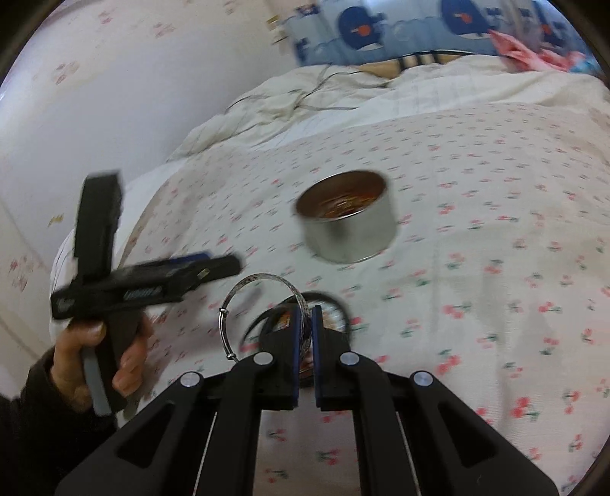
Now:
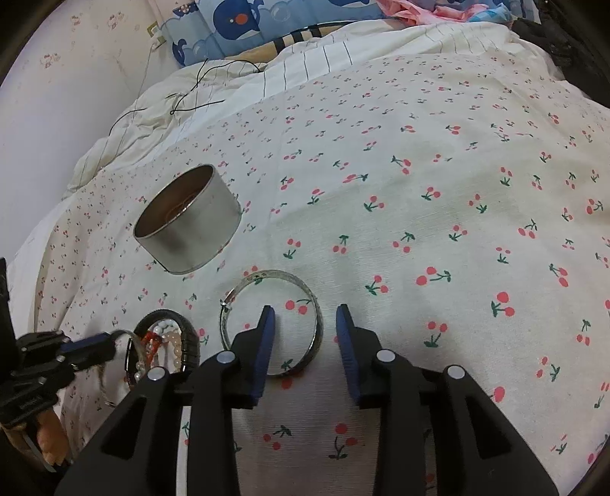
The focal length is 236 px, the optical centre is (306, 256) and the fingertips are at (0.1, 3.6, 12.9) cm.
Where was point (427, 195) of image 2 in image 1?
[553, 247]
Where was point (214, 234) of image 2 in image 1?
[378, 236]
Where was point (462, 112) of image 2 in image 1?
[575, 179]
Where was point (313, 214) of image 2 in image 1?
[473, 240]
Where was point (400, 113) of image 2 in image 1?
[532, 169]
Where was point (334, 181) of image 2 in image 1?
[489, 217]
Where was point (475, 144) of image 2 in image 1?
[584, 213]
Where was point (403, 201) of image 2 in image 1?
[539, 247]
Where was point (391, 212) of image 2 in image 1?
[532, 254]
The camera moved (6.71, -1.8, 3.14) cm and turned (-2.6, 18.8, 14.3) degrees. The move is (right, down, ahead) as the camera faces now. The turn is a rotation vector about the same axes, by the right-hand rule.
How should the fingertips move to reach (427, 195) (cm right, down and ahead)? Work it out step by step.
Same point in image 1: (553, 247)
Lens distortion: too large to triangulate
Depth by eye ≈ 13.0 cm
Right of the camera ≈ 7.6 cm
Down from the camera ≈ -3.8 cm
From the fingertips = (right, down, depth) − fingertips = (7.6, -3.8, 13.0) − (0.1, 3.6, 12.9) = (7.5, -7.4, 0.1) cm
Between the fingers? no
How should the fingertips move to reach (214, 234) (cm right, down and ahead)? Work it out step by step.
Same point in image 1: (378, 236)
Lens distortion: too large to triangulate
Depth by eye ≈ 17.9 cm
Right of the camera ≈ -7.4 cm
Down from the camera ≈ -1.7 cm
From the fingertips = (right, down, depth) − fingertips = (-7.4, -1.7, 17.9) − (0.1, 3.6, 12.9) = (-7.5, -5.3, 5.0) cm
Between the fingers? no
